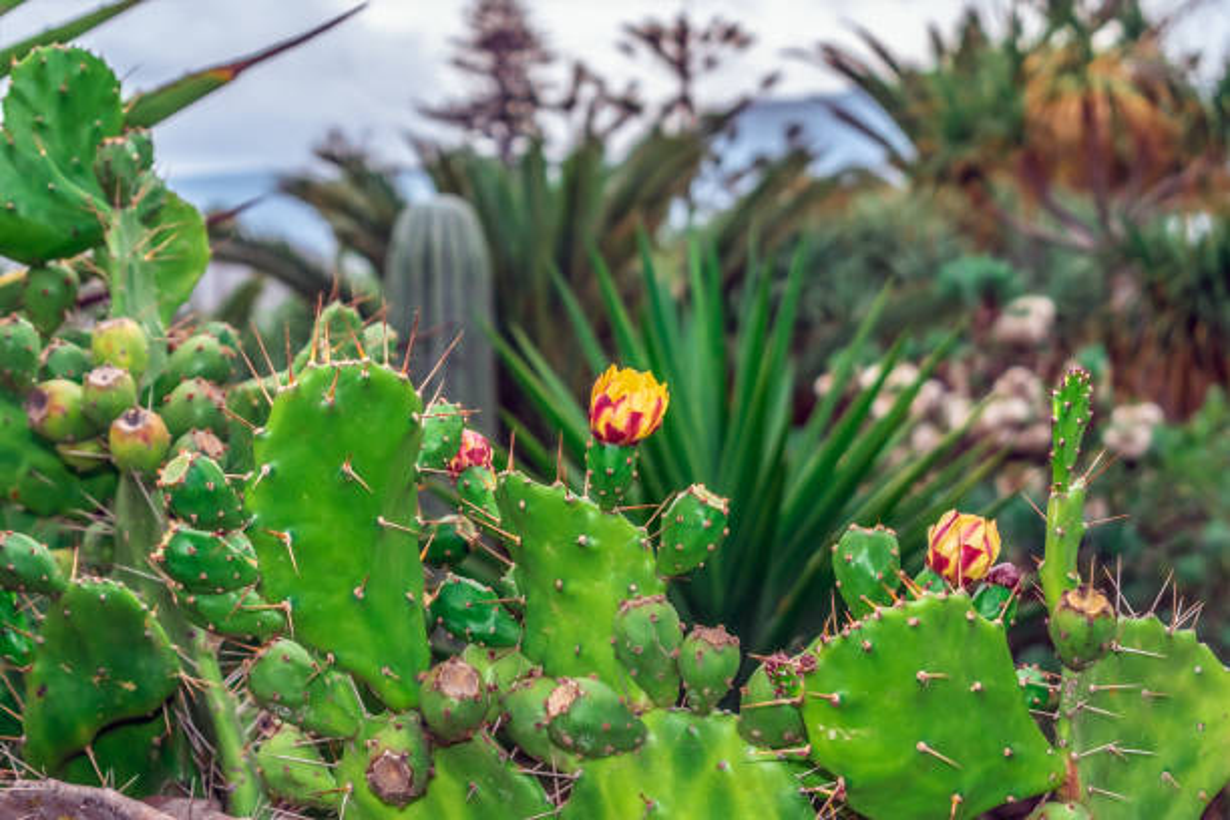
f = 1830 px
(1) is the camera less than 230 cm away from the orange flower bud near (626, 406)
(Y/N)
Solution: Y
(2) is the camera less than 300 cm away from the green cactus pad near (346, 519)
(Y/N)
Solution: Y
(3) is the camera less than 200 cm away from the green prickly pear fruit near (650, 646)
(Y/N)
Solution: Y
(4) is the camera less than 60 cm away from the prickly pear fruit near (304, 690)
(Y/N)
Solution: N
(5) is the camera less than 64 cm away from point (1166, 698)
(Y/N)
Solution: N
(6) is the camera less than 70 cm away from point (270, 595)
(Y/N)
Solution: N
